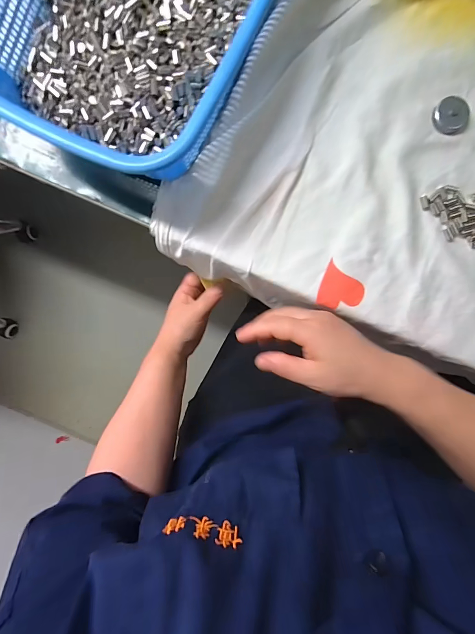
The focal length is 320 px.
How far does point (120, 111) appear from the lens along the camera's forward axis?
27.7 cm

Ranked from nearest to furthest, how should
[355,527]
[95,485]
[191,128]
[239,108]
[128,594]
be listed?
[128,594], [355,527], [191,128], [239,108], [95,485]

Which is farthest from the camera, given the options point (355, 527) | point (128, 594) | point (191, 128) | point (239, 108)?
point (239, 108)

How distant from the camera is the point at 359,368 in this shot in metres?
0.262

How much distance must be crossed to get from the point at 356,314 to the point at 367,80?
212 mm

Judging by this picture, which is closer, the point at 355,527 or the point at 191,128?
the point at 355,527

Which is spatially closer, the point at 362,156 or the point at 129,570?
the point at 129,570

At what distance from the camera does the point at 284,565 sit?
0.177 metres

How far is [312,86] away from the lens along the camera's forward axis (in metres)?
0.288

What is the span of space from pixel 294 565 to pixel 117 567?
96mm

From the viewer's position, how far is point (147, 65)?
0.272 metres

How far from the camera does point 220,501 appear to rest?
0.208 m

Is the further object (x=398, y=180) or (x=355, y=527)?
(x=398, y=180)

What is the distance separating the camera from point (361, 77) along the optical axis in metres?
0.289

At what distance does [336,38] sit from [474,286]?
25.5 cm

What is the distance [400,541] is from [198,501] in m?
0.128

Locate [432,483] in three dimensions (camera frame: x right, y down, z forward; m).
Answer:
(0.154, 0.132, 0.250)

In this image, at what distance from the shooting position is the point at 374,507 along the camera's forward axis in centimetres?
22.0

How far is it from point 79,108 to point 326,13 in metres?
0.228

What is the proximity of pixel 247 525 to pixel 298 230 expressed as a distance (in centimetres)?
23.9

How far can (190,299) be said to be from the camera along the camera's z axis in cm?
42.2

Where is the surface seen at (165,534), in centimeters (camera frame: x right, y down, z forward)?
(-4.0, 12.1, 18.1)

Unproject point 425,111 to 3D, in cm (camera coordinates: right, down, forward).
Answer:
(17.1, -18.6, 28.8)
